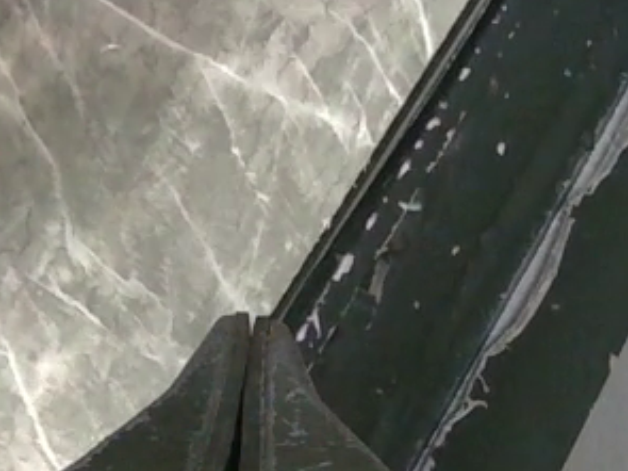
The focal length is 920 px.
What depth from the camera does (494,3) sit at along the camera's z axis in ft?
1.091

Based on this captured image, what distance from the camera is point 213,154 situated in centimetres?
28.6

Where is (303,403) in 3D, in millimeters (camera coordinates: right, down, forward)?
(-1, 19, 103)

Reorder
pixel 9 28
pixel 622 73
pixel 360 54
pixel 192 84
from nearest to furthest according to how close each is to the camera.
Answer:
pixel 9 28 < pixel 192 84 < pixel 360 54 < pixel 622 73

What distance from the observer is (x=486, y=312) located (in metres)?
0.327

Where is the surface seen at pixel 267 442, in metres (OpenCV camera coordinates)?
(-0.005, 0.021, 0.092)

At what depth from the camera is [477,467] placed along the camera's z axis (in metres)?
0.322

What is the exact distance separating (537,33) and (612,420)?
5.83 inches

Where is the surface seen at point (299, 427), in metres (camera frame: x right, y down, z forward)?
(-0.002, 0.020, 0.096)

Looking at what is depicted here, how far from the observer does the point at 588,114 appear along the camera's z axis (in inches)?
13.78

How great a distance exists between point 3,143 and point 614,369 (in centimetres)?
23.5

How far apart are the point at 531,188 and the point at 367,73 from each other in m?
0.077

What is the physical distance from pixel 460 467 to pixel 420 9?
15.9cm

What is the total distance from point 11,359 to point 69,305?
0.072 ft

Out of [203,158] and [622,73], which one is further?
[622,73]

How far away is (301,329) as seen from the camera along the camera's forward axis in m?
0.298

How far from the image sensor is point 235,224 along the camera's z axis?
11.40 inches

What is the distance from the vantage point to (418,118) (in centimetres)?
31.9

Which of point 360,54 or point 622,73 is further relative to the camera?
point 622,73

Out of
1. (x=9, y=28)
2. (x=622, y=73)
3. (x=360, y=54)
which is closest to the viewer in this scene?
(x=9, y=28)

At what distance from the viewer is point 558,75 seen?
0.344 m

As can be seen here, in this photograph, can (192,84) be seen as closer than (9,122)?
No

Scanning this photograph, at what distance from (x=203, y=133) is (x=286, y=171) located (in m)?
0.030
